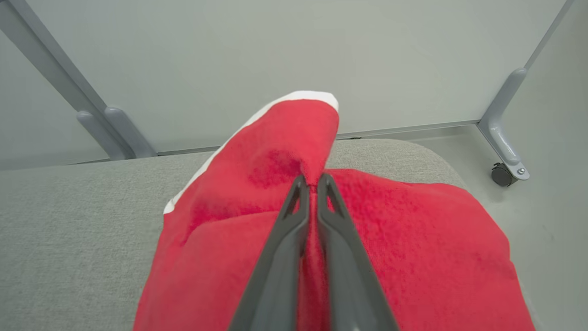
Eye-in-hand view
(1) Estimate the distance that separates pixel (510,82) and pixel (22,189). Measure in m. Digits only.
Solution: 0.91
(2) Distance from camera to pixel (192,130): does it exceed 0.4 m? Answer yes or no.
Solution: yes
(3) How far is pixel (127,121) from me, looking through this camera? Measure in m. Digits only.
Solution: 0.59
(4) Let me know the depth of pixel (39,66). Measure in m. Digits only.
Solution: 0.47
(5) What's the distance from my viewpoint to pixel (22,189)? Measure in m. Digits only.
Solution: 0.27
